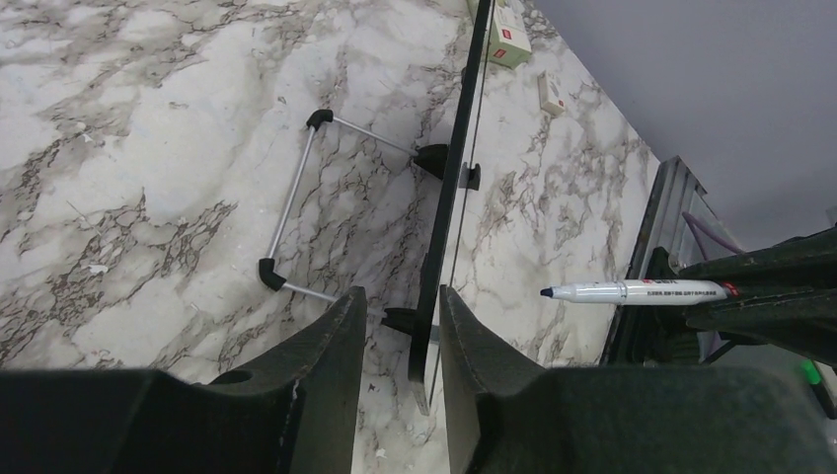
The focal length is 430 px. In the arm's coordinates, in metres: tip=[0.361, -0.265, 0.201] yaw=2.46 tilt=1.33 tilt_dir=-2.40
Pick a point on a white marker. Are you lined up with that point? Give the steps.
White marker: at (632, 291)
Going straight down, the gripper lands at: (401, 296)
Offset right in the picture ≈ 0.081 m
Offset up in the picture ≈ 0.005 m
Picture right, in the arm's axes = (cos(yaw), sin(yaw)) = (cos(2.46), sin(2.46)) = (-0.777, 0.630)
Picture up, in the arm's axes = (-sin(yaw), cos(yaw)) = (-0.630, -0.777)
Move = offset right * picture right + offset up * picture up = 0.081 * (-0.777, 0.630) + 0.005 * (-0.630, -0.777) = (-0.066, 0.047) m
New position = tip + move = (0.361, -0.265) + (-0.066, 0.047) = (0.295, -0.218) m
Distance to move = sqrt((-0.066)^2 + 0.047^2) = 0.081 m
Lined up (within 0.02 m)? 0.081 >= 0.02, so no
